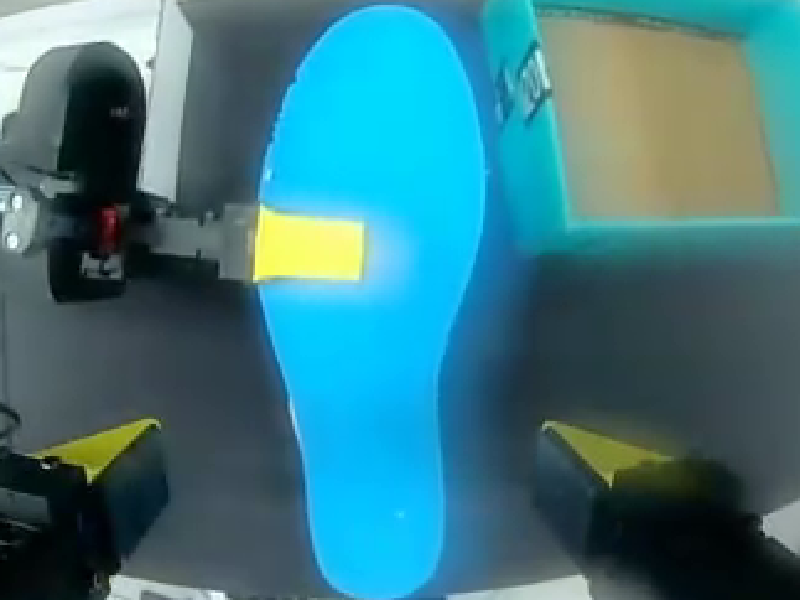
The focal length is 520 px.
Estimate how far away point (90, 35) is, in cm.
47.7
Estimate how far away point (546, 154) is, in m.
0.40
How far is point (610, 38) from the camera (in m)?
0.56
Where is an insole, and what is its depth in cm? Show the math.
Location: (377, 147)
Endpoints: (260, 299), (459, 304)
Span in the image = sqrt((459 - 260)^2 + (304 - 299)^2) = 199 px
True span ≈ 7.6 cm
Depth = focal length * true span / span in the image = 520 * 7.6 / 199 = 19.9 cm
